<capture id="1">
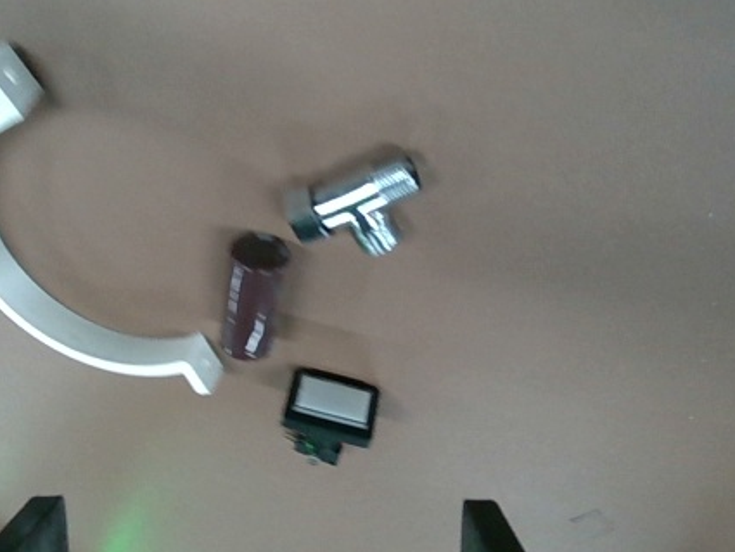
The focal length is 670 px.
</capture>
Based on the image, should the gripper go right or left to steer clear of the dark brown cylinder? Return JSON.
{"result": "right"}
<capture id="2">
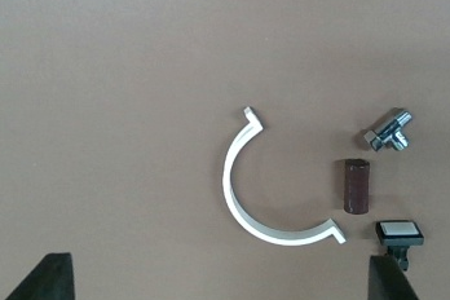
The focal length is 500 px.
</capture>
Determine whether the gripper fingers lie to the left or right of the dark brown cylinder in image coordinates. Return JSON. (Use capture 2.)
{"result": "left"}
